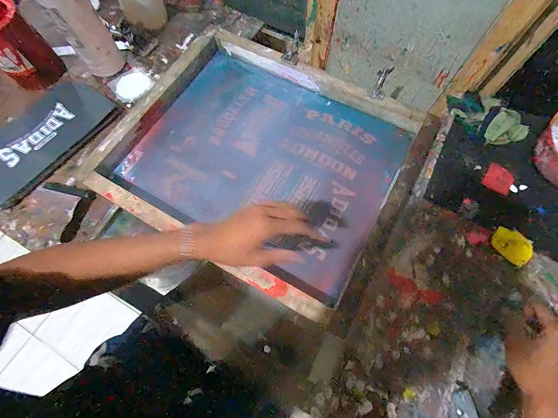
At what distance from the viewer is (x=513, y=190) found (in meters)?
0.54

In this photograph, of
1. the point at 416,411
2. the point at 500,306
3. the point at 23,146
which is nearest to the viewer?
the point at 416,411

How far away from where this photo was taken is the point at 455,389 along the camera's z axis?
42.1cm

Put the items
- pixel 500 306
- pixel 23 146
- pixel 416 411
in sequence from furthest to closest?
1. pixel 23 146
2. pixel 500 306
3. pixel 416 411

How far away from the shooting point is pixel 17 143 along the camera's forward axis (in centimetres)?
56.6

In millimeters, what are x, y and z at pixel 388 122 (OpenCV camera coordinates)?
(228, -182, 590)

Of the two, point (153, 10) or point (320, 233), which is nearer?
point (320, 233)

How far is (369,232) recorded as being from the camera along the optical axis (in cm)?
50.4

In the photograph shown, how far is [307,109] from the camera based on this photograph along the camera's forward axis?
62.1 centimetres

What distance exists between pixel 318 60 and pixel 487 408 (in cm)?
79.1

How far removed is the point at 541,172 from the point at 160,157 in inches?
28.82

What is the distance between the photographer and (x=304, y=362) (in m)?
0.43

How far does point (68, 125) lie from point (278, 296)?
567 mm

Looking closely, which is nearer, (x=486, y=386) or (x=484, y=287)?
(x=486, y=386)

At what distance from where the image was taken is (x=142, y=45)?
0.70 meters

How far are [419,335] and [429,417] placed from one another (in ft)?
0.35

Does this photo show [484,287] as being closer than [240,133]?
Yes

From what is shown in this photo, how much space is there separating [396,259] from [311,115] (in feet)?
1.13

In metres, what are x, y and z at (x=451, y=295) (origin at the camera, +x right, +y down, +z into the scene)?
(0.285, 0.143, 0.467)

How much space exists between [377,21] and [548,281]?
0.59 m

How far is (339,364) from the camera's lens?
1.429ft

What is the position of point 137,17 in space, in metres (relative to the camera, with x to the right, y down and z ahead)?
(-0.326, -0.443, 0.653)

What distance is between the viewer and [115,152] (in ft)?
1.85
